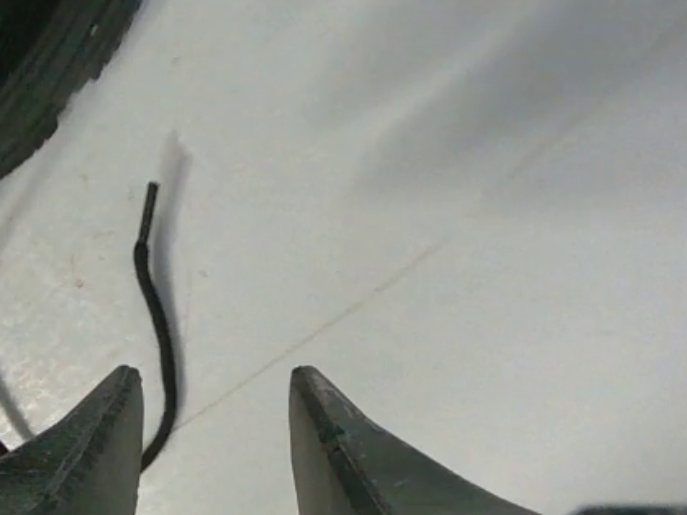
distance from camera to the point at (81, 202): 7 inches
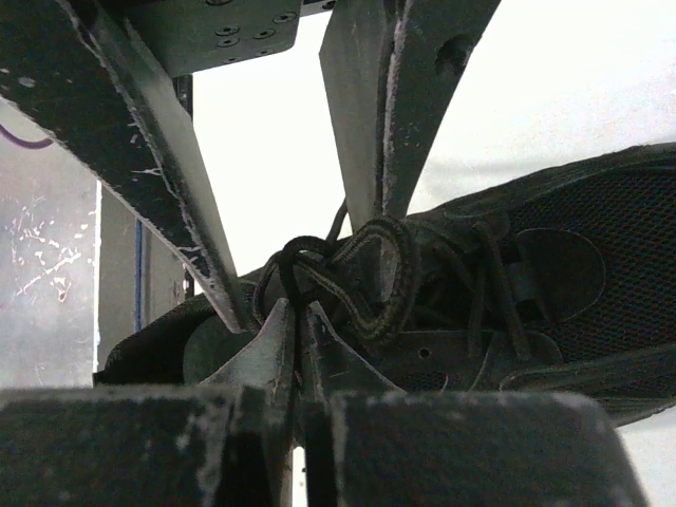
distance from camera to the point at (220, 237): 5 inches
